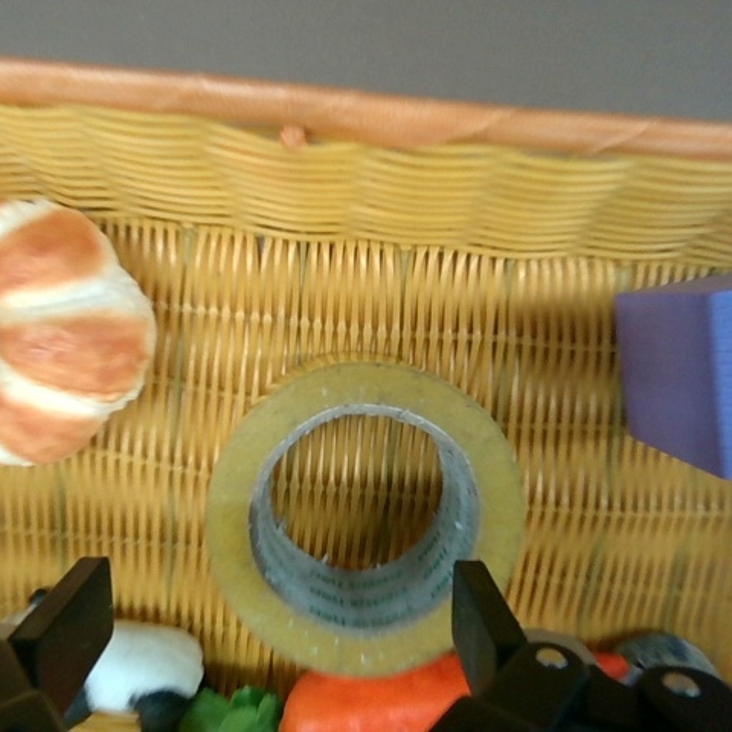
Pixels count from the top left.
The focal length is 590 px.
Is the croissant or the basket at pixel (x=295, y=224) located closer to the gripper's fingertips?
A: the croissant
B: the basket

A: the croissant

The tape is where the croissant has to end up. Which way does it move, left or right?
A: right
B: left

A: right

To get to the tape, does the croissant need to travel up or down in the frame?
A: down
B: up

A: down

